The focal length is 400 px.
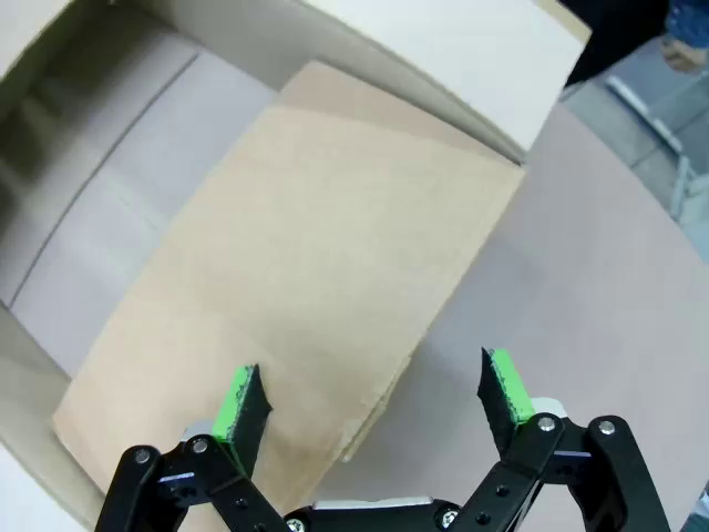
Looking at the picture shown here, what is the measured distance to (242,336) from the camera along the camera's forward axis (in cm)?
15.9

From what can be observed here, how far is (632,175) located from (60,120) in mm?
481

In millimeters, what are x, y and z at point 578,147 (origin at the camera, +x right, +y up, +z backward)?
(187, 107, -290)

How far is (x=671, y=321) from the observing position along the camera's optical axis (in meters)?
0.286

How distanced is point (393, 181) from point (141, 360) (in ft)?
0.450

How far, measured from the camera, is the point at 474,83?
0.164 metres

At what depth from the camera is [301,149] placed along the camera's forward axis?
0.587ft

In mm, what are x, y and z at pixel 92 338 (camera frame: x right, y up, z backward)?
(-174, -41, -227)

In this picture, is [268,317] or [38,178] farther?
[38,178]

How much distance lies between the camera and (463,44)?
166 millimetres

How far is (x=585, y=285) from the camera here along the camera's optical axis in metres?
0.276

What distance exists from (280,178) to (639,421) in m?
0.339

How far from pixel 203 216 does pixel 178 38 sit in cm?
18.8

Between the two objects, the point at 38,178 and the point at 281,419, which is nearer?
the point at 281,419

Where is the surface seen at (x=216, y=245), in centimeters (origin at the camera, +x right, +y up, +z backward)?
(-6.1, 1.3, -17.1)

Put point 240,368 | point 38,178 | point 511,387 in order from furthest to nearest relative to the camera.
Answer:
1. point 38,178
2. point 240,368
3. point 511,387

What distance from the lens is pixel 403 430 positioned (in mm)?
249

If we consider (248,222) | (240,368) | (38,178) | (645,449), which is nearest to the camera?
(240,368)

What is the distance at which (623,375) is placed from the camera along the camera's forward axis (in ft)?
0.897

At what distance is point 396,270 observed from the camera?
159mm

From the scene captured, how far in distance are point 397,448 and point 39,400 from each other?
22.4cm

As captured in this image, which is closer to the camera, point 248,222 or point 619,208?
point 248,222

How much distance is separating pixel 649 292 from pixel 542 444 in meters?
0.291
